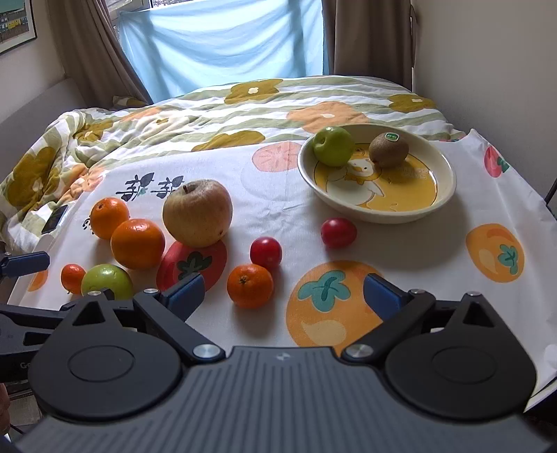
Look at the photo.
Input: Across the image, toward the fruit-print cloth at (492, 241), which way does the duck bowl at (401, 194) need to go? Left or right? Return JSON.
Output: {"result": "right"}
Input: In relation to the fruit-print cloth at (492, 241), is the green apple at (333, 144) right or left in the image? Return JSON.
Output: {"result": "left"}
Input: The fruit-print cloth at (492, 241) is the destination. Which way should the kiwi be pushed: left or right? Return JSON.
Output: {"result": "right"}
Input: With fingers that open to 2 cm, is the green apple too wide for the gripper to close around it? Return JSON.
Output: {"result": true}
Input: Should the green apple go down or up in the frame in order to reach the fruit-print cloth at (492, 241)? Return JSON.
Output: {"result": "down"}
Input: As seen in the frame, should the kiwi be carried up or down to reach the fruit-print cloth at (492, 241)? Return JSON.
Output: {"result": "down"}
